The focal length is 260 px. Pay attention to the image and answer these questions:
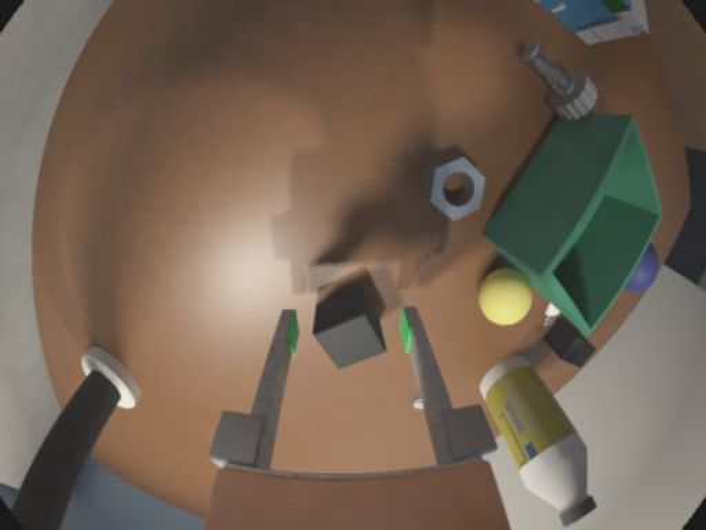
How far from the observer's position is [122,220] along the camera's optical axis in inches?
5.62

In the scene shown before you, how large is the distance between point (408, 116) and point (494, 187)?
72 millimetres

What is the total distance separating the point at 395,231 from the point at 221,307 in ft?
0.44

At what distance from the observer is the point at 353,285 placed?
174 mm

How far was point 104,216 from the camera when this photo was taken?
13.9cm

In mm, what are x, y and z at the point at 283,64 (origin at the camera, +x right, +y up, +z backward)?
(-40, 114, -115)

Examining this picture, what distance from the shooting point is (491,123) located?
0.438 ft

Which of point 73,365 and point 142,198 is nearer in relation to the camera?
point 142,198

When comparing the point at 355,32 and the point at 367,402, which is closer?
the point at 355,32

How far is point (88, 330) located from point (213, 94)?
289 mm

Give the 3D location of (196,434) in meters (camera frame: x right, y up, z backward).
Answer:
(-0.210, -0.227, -0.257)

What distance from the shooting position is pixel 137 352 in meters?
0.20

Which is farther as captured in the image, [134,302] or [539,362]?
[539,362]

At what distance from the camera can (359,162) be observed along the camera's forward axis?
0.14 meters

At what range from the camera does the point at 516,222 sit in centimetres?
13.6

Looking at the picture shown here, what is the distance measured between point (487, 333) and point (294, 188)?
191 millimetres

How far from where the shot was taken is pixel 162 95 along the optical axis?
0.11 meters
